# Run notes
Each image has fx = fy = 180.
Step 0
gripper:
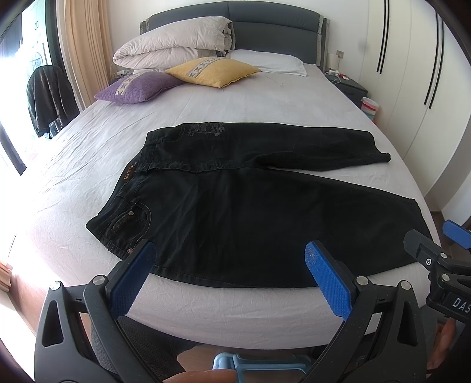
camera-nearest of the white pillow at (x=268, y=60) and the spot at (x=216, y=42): spot at (x=216, y=42)
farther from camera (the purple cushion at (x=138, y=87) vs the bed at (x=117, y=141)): purple cushion
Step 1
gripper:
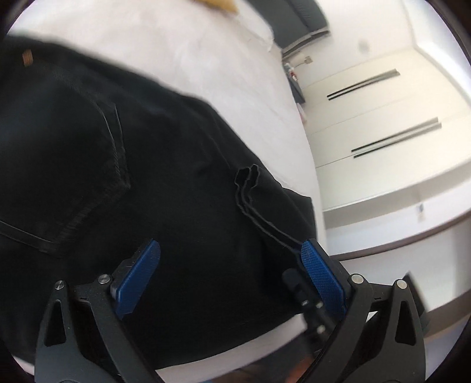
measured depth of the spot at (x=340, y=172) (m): 1.515
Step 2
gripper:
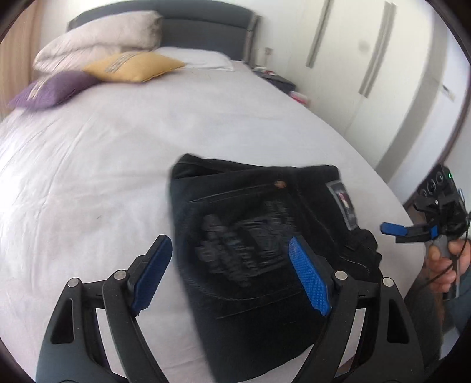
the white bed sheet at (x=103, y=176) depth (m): 0.202
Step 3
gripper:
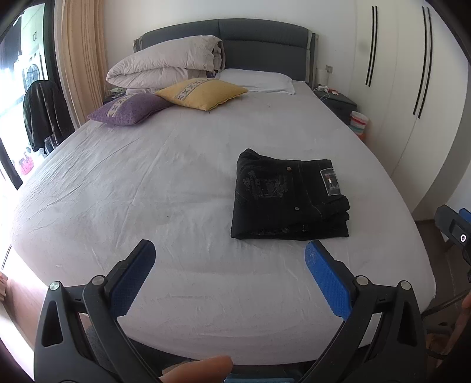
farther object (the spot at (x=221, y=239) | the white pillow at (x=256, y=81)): white pillow at (x=256, y=81)
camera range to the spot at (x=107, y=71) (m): 1.730
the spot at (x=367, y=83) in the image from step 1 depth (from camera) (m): 1.455
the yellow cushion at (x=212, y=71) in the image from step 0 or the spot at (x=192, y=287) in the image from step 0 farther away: yellow cushion at (x=212, y=71) in the image from step 0
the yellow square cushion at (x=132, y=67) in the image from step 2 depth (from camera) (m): 0.548
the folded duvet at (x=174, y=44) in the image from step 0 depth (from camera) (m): 1.012
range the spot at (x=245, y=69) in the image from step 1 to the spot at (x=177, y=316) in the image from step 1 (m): 0.577
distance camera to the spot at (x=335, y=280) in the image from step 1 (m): 0.065
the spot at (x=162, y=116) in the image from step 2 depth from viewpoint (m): 0.353
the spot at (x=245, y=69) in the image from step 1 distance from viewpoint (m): 0.448
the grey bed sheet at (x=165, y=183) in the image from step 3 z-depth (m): 0.442
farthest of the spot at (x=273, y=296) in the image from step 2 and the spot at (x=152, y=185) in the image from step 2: spot at (x=152, y=185) in the image from step 2
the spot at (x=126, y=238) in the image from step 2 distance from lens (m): 0.155
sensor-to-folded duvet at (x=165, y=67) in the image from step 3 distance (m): 1.172
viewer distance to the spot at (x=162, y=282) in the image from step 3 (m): 0.254
